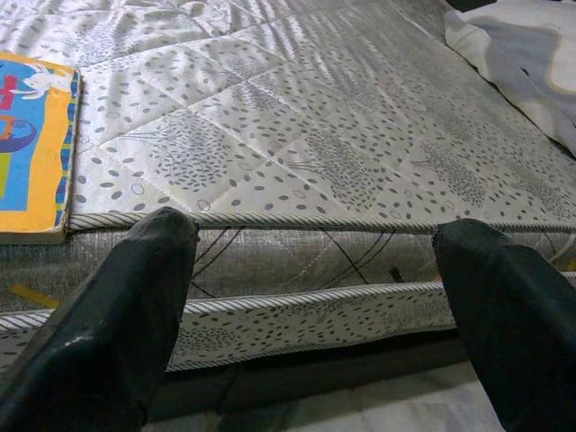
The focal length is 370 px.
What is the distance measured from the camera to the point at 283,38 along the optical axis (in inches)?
21.86

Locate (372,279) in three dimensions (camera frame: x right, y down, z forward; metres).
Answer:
(0.079, 0.064, 0.346)

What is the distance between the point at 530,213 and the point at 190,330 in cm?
40.5

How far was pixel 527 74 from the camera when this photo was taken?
0.701 metres

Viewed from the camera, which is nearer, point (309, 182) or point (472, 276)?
point (472, 276)

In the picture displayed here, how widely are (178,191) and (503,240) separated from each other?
24.1cm

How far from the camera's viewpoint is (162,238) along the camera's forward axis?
0.077 metres

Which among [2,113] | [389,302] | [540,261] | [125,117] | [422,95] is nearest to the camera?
[540,261]

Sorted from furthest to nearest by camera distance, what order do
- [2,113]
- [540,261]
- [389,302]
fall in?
[389,302] > [2,113] > [540,261]

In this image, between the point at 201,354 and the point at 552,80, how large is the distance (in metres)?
0.741

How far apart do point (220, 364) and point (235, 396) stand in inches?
4.89

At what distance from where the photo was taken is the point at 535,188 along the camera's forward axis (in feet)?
1.586

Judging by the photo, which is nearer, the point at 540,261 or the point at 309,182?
the point at 540,261

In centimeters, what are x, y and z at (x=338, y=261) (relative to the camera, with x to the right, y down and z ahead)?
(4.3, 4.2, 31.3)

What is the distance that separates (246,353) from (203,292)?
143 mm

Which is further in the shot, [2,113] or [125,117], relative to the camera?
[125,117]

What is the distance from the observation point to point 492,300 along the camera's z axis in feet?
0.245

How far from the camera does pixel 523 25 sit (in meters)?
0.728

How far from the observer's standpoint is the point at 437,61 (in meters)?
0.756

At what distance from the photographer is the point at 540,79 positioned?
0.679 metres

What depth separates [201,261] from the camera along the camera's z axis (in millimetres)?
268

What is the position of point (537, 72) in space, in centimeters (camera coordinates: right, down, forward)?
(46.6, -26.2, 68.3)

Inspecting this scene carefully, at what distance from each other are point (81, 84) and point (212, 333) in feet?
0.840
